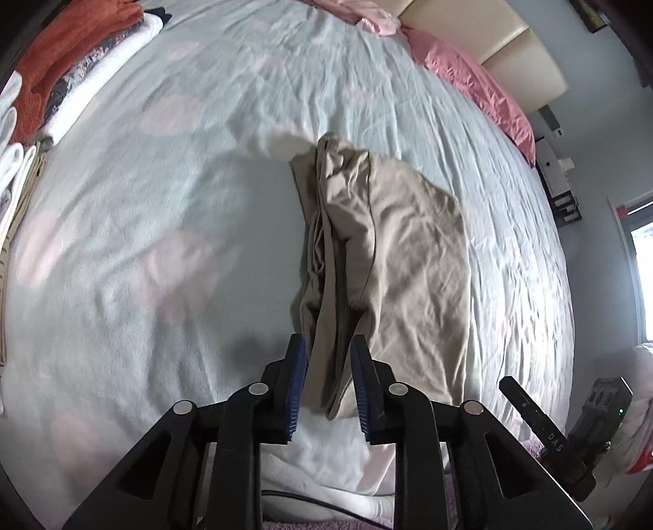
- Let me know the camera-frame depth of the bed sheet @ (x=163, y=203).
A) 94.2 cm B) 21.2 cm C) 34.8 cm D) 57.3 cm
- B
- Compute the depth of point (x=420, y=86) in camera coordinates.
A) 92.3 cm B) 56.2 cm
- B
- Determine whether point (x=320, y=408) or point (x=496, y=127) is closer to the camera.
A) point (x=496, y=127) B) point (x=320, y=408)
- B
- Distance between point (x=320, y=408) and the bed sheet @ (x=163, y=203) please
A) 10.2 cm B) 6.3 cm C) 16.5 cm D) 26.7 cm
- D
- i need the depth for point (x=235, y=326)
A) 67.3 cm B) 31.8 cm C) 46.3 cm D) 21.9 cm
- D
